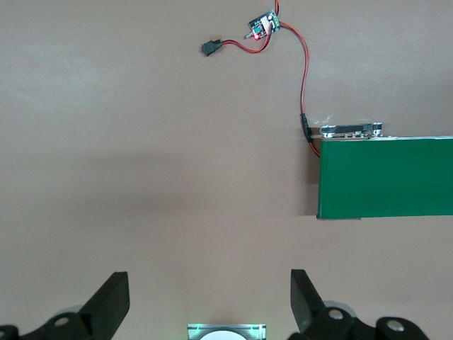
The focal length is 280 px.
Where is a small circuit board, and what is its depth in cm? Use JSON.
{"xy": [265, 23], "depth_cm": 49.9}
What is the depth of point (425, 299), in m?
0.642
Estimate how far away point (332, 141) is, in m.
0.488
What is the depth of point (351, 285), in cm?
63.9
